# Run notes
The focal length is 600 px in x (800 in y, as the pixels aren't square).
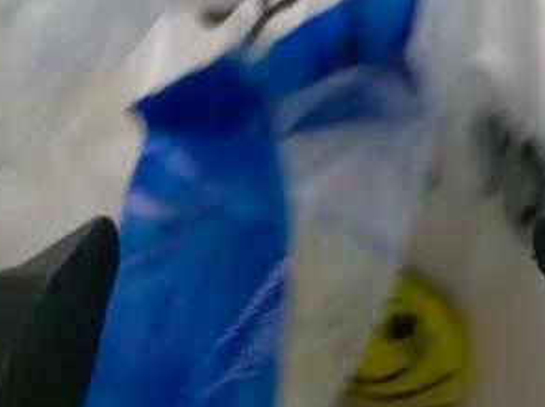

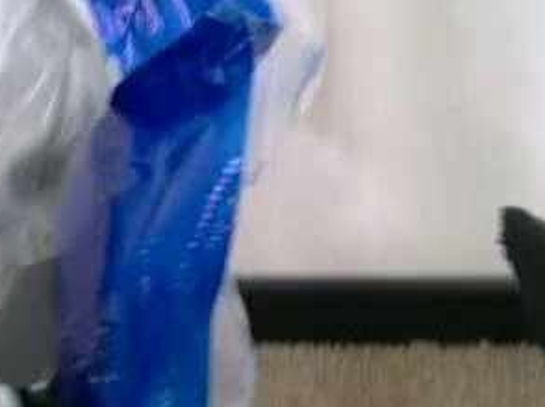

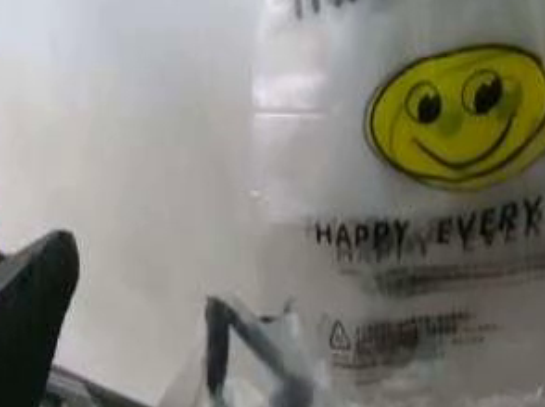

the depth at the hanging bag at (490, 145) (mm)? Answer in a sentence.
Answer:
The depth is 346 millimeters.
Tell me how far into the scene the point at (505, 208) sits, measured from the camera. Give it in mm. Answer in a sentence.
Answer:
It's 356 millimeters away.
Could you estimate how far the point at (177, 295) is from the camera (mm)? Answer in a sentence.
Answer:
It's about 627 millimeters away.
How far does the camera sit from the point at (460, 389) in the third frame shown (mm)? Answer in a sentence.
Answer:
It's about 410 millimeters away.
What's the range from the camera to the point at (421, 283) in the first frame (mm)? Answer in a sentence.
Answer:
I'd say 285 millimeters.
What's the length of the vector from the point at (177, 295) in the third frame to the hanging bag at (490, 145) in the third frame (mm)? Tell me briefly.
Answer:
372 millimeters or so.
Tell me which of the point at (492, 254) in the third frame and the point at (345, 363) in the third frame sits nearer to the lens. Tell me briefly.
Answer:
Looks like the point at (492, 254) in the third frame.
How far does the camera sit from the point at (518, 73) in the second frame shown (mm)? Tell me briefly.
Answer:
395 millimeters, roughly.
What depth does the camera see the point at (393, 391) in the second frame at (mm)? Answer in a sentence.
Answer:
I'd estimate 469 millimeters.
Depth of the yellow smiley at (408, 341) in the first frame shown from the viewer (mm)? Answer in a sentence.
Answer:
It's about 291 millimeters away.
